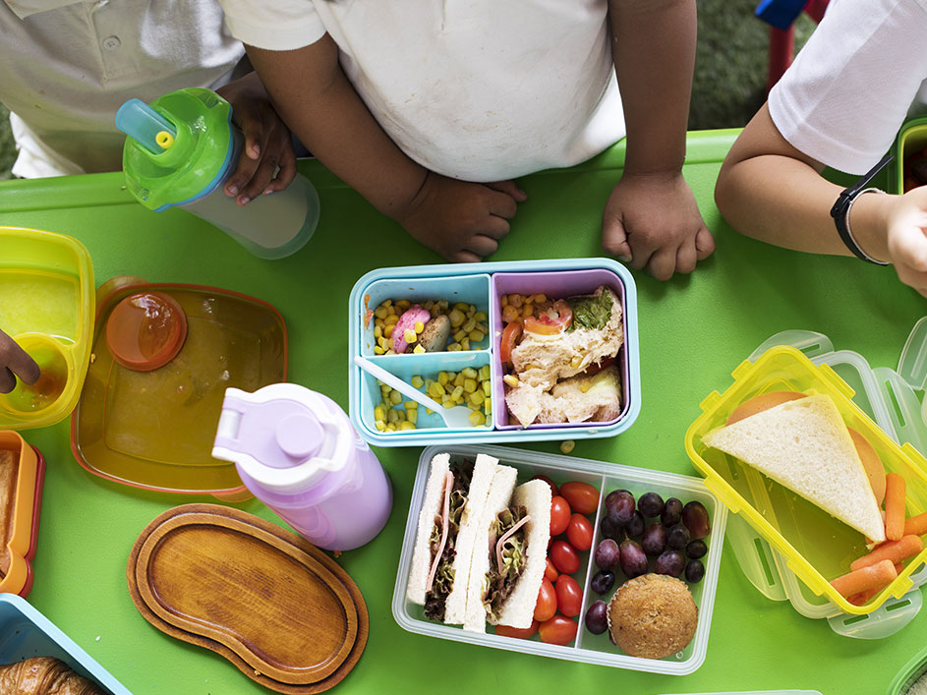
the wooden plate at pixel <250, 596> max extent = 6.7 inches
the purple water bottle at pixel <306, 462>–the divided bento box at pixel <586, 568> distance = 8.6 inches
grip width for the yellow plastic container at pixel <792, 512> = 4.3 inches
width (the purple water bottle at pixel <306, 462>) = 2.8 inches
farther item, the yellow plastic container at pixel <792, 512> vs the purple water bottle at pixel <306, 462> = The yellow plastic container
